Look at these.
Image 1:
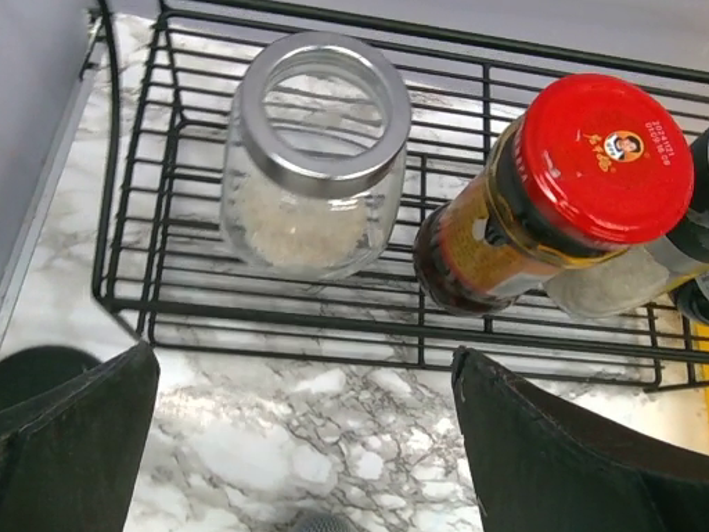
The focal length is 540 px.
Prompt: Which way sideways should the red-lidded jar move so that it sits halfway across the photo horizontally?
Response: Left

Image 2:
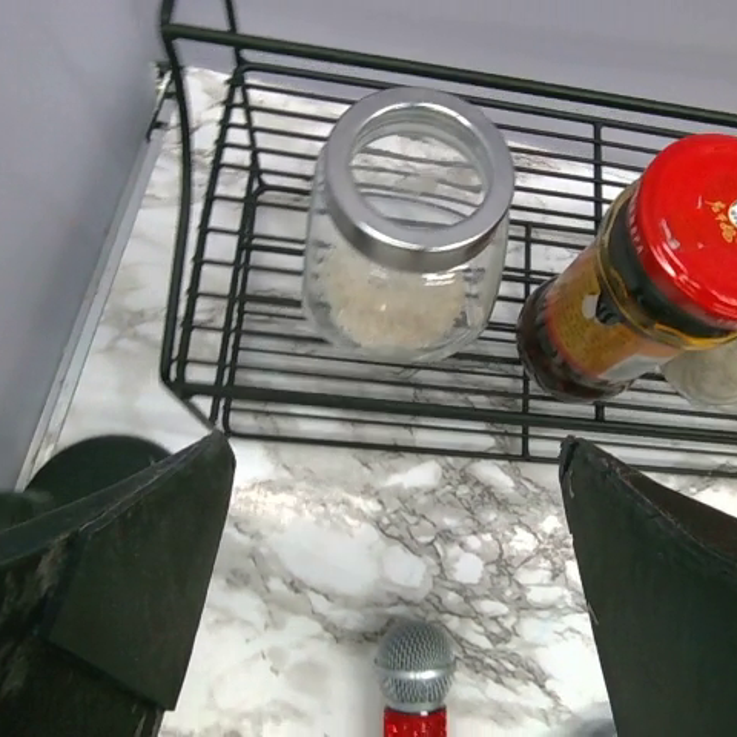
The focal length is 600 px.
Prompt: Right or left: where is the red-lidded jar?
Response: Right

